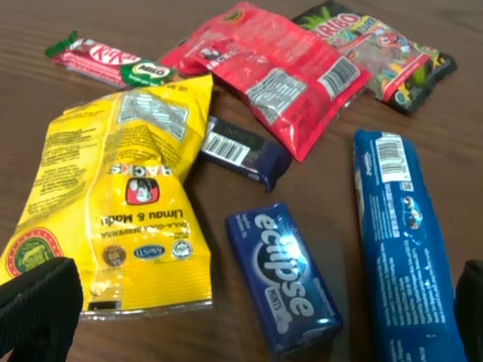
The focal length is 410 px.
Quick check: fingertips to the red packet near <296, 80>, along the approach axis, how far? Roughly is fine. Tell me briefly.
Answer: The red packet near <296, 80>: 0.23 m.
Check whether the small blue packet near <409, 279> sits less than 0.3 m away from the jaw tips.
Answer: Yes
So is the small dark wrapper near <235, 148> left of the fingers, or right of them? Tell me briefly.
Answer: Looks like left.
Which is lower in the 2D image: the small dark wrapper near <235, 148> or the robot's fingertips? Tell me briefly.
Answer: In the 2D image, the robot's fingertips appear lower than the small dark wrapper near <235, 148>.
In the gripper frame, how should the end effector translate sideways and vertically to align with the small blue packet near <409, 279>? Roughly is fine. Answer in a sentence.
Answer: The in-plane displacement from the gripper axis to the small blue packet near <409, 279> amounts to 0.07 m to the right and 0.08 m down.
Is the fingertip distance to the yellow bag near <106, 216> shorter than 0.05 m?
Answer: No
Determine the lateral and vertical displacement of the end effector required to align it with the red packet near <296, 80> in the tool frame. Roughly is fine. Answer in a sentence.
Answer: The sideways and vertical offset from the gripper's axis to the red packet near <296, 80> is 0.02 m to the right and 0.03 m down.
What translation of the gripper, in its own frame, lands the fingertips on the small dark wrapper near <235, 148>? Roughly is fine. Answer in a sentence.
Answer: Move 0.02 m to the left, 0.06 m down and 0.18 m forward.
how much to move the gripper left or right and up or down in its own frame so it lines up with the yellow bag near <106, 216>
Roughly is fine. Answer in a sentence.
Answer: The alignment correction needed for the yellow bag near <106, 216> in the tool frame is 0.08 m to the left and 0.05 m down.
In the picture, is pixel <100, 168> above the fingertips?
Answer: Yes.
